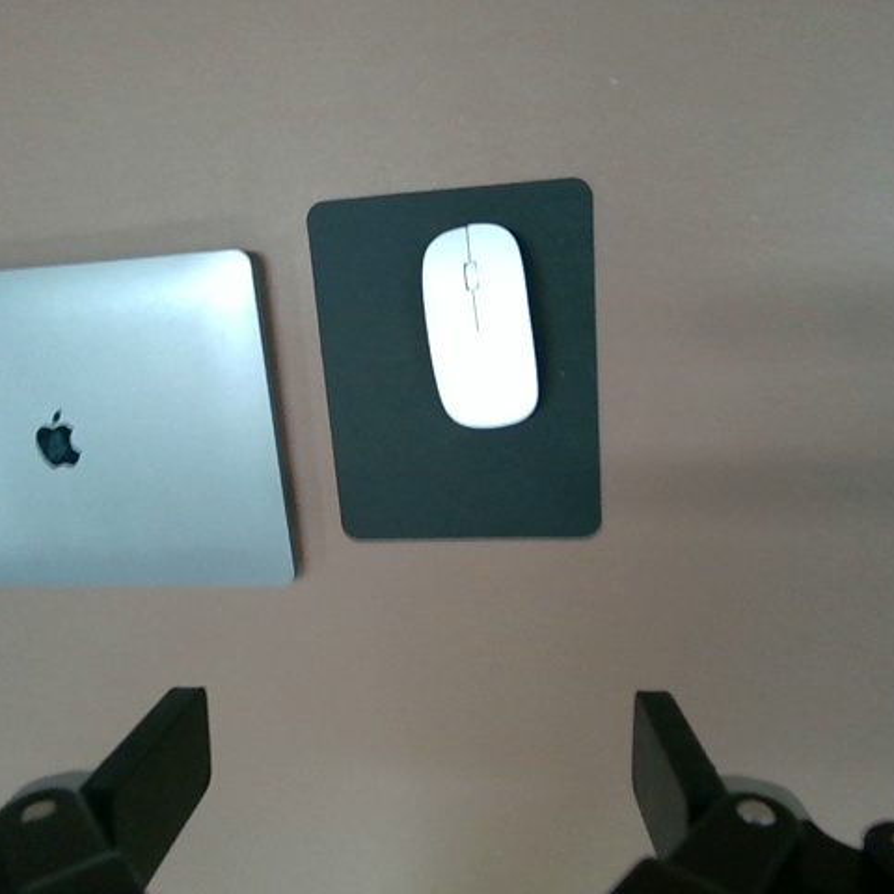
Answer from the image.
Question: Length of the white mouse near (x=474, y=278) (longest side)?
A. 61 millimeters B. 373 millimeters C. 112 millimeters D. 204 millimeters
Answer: C.

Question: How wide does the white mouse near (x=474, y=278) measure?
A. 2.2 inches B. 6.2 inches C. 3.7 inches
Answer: A.

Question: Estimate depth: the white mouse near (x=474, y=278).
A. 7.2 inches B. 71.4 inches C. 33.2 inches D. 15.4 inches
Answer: D.

